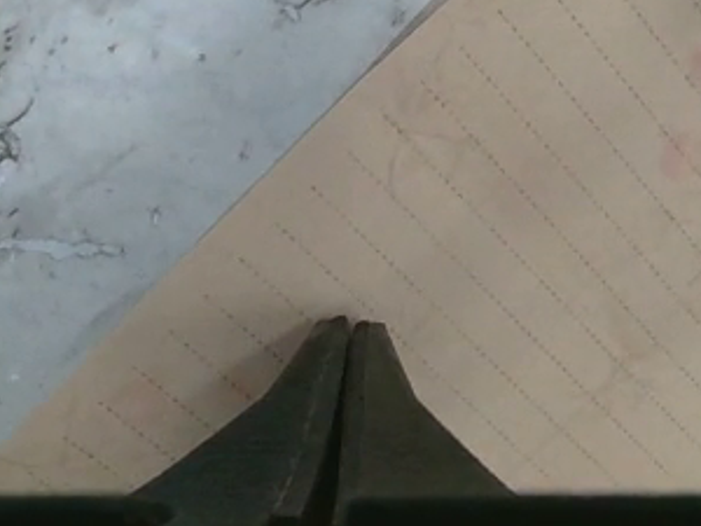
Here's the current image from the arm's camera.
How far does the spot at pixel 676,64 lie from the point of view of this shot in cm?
Approximately 15.0 centimeters
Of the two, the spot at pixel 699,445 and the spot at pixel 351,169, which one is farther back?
The spot at pixel 699,445
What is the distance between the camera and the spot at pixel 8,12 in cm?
Approximately 13.0 centimeters
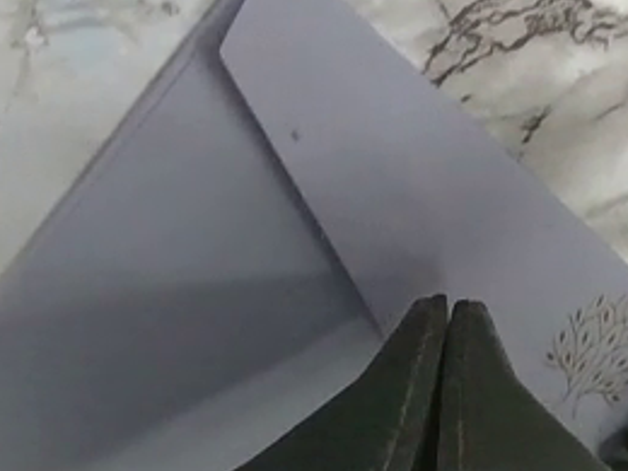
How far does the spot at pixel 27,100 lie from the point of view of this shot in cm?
Approximately 13.0 centimeters
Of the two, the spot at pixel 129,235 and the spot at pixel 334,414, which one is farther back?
The spot at pixel 129,235
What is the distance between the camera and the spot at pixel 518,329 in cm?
Approximately 18.1 centimeters
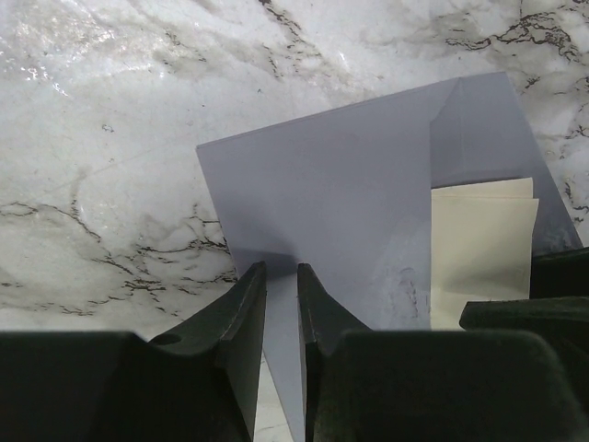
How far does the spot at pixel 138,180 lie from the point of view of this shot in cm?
Approximately 12.9 centimeters
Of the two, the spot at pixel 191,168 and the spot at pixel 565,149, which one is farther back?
The spot at pixel 565,149
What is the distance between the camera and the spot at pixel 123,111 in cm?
Approximately 12.1 centimeters
